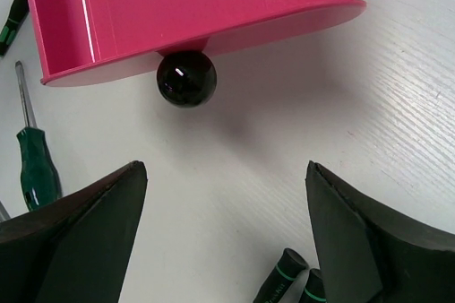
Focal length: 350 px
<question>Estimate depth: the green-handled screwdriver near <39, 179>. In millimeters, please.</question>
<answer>The distance from the camera to the green-handled screwdriver near <39, 179> is 351 millimeters.</answer>
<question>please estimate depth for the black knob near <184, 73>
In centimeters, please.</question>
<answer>In camera coordinates, the black knob near <184, 73> has a depth of 16.7 centimeters.</answer>
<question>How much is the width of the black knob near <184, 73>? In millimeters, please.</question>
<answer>The real-world width of the black knob near <184, 73> is close to 29 millimeters.</answer>
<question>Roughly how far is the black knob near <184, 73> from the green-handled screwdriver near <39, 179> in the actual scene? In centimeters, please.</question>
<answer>A straight line from the black knob near <184, 73> to the green-handled screwdriver near <39, 179> would be 26.6 centimeters long.</answer>
